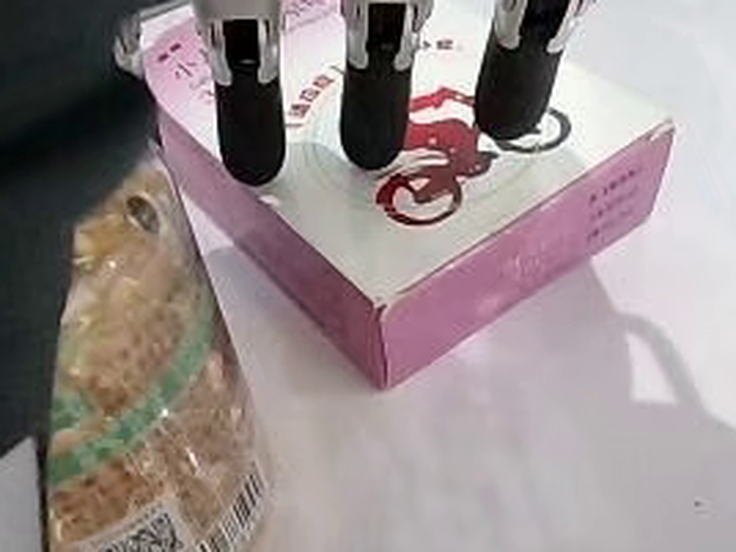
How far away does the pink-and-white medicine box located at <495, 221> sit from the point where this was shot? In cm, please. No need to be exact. approx. 13 centimetres
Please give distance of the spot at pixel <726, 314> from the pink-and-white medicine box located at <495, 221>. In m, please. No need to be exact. approx. 0.04 metres
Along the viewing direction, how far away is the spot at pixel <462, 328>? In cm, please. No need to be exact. approx. 14 centimetres
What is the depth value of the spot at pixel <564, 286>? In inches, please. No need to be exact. approx. 6 inches
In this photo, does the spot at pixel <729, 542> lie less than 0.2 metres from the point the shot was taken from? yes
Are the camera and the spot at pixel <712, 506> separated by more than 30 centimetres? no
